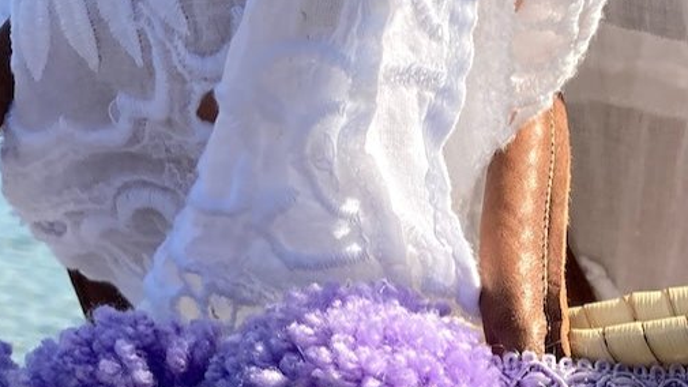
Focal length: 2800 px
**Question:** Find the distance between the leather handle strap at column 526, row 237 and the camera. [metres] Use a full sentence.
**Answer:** Looking through the camera, the leather handle strap at column 526, row 237 is about 0.612 metres away.

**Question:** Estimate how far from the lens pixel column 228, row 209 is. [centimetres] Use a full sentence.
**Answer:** Relative to the camera, pixel column 228, row 209 sits at a depth of 61.2 centimetres.

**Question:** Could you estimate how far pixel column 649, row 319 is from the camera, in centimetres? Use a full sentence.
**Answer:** The distance from the camera to pixel column 649, row 319 is 60.4 centimetres.

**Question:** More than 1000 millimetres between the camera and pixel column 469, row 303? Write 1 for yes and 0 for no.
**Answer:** 0

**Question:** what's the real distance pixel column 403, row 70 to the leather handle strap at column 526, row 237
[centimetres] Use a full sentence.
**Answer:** From pixel column 403, row 70 to the leather handle strap at column 526, row 237 it is 4.5 centimetres.

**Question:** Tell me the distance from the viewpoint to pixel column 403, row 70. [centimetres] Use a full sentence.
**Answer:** From where the picture was taken, pixel column 403, row 70 is about 61.1 centimetres away.

